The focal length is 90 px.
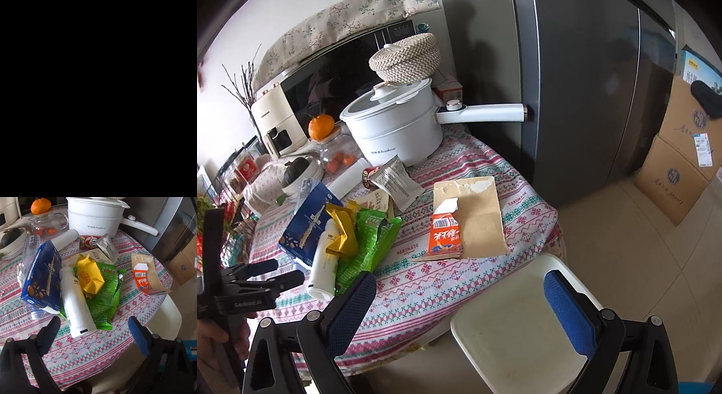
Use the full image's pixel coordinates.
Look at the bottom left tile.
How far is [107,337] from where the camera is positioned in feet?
0.693

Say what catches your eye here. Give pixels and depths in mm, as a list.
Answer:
- flat green snack bag (107, 295): 230 mm
- smooth white plastic bottle (77, 301): 175 mm
- tabletop (83, 350): 188 mm

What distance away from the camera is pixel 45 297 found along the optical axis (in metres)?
0.149

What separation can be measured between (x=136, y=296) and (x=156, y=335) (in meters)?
0.209

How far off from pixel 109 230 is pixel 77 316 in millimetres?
320

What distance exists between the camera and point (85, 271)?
7.96 inches

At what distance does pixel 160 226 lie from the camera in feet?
0.997

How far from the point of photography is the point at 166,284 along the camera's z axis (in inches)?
11.76

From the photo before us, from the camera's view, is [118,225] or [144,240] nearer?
[118,225]

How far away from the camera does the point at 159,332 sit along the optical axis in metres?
0.437

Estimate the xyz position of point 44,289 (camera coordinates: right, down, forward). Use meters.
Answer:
(-0.099, -0.010, 0.150)

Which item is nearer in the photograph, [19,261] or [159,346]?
[159,346]

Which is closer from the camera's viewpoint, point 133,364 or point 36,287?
point 36,287

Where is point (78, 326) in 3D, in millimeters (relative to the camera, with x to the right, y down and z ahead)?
(-35, 55, 154)

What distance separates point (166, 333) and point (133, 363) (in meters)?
0.288

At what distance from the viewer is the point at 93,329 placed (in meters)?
0.161

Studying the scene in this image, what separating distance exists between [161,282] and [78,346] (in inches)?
14.14

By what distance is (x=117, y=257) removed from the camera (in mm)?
314
